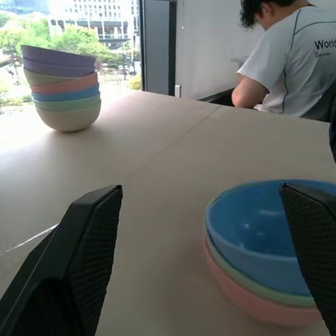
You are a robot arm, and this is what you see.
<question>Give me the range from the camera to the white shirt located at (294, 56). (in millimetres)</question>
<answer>Approximately 876 mm.</answer>
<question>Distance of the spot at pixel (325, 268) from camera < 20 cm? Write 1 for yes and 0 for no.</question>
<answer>1</answer>
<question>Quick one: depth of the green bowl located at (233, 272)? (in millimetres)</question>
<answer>Estimated at 190 mm.</answer>
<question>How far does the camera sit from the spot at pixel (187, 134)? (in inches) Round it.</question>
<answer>It's 21 in away.</answer>
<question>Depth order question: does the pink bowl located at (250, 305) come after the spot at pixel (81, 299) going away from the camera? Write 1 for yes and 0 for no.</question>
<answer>1</answer>
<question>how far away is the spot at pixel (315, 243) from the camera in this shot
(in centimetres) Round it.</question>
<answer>The camera is 8 cm from the spot at pixel (315, 243).</answer>
